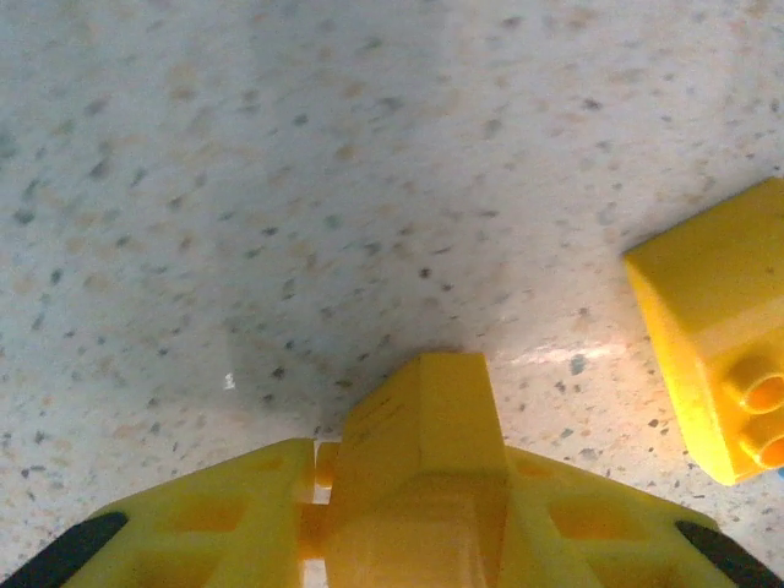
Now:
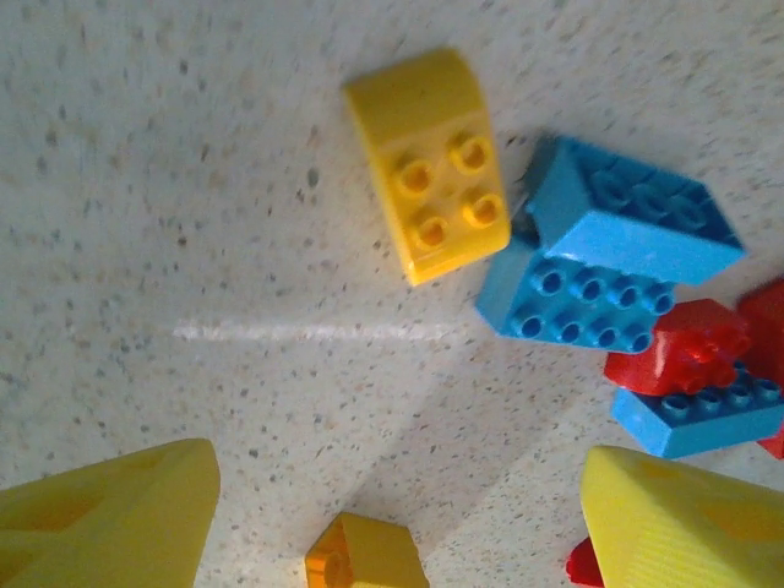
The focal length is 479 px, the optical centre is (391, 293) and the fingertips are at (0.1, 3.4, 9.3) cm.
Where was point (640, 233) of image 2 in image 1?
out of view
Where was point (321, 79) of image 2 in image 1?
[596, 252]
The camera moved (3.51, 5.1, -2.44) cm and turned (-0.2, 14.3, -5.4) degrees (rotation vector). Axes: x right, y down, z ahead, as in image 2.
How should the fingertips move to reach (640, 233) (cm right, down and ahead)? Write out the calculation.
Same point in image 1: out of view, so can't triangulate
Estimated depth ~ 13.3 cm
Right of the camera = (x - centre x) * depth / focal length = (640 - 391) * 13.3 / 479 = 6.9 cm
Down from the camera = (y - centre y) * depth / focal length = (233 - 293) * 13.3 / 479 = -1.7 cm
From the fingertips = (right, down, depth) - fingertips = (6.9, -1.7, 13.3) - (0.1, 3.4, 9.3) = (6.8, -5.1, 4.0) cm
Would the fingertips close on that exact spot? no
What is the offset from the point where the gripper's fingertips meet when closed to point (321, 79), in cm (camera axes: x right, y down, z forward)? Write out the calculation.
Same point in image 1: (596, 252)
Lens distortion: small
With the camera's turn undone = (596, 252) rotated by (0.2, -14.3, 5.4) degrees = (469, 266)
Shift in y = 266 - 79 = 187 px
Pixels from centre = 266 - 293 = -27 px
Depth = (focal length * move down - pixels from centre * move ahead) / shift = (479 * 5.1 - (-27) * (-2.44)) / 187 = (2442.9 - 65.88) / 187 = 2377.02 / 187 = 12.7 cm
Right of the camera = (x - centre x) * depth / focal length = (321 - 391) * 12.7 / 479 = -1.9 cm
Down from the camera = (y - centre y) * depth / focal length = (79 - 293) * 12.7 / 479 = -5.7 cm
From the fingertips = (right, down, depth) - fingertips = (-1.9, -5.7, 12.7) - (0.1, 3.4, 9.3) = (-2.0, -9.1, 3.4) cm
Would the fingertips close on that exact spot? no
